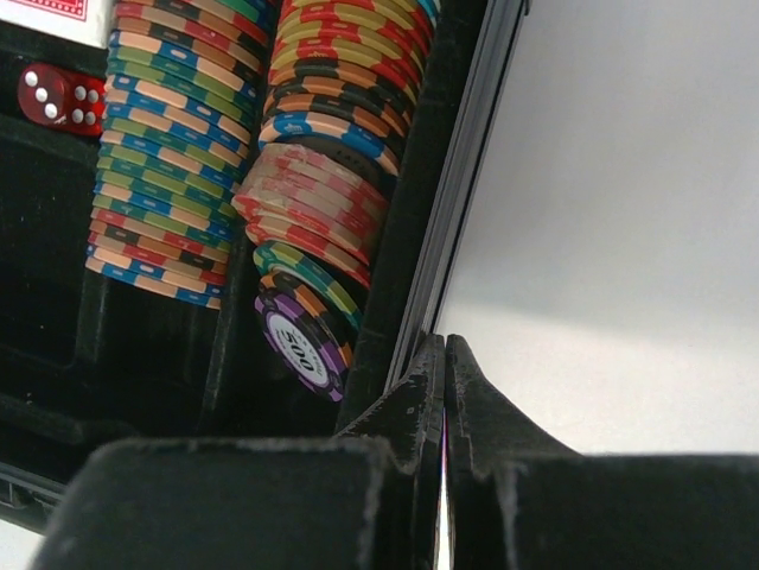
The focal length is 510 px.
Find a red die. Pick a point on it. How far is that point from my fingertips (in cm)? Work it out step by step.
Where the fingertips would meet: pixel (444, 343), depth ≈ 14.9 cm
Red die: pixel (59, 95), depth ≈ 15.4 cm
Ahead = object depth − fingertip depth = 15.4 − 14.9 = 0.5 cm
Right of the fingertips ≈ -11.8 cm
Down from the fingertips ≈ -7.5 cm
Straight-line distance = √(ahead² + right² + down²) = √(0.5² + (-11.8)² + (-7.5)²) = 14.0 cm
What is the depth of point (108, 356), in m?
0.171
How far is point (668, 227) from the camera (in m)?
0.156
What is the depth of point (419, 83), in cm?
12.9
